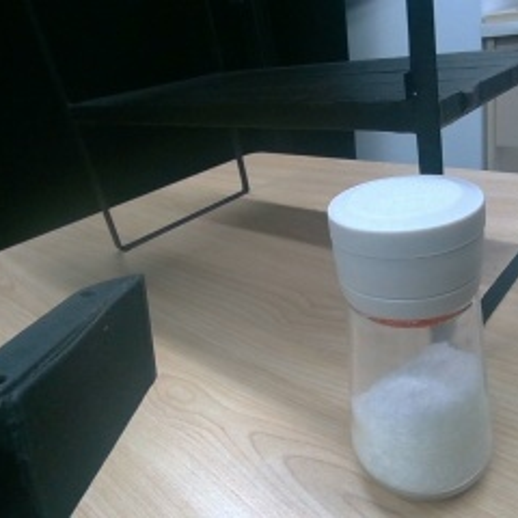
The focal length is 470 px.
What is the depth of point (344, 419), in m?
0.265
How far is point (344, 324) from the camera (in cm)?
34.6
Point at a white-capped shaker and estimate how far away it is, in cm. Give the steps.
Location: (411, 346)
Opposite edges: (351, 339), (483, 335)
Apparent size = √((483 − 351)² + (339 − 335)²) = 132 px
True size ≈ 5.3 cm
Distance from the camera = focal length × true size / apparent size = 470 × 5.3 / 132 = 18.9 cm
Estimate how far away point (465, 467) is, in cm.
20.2
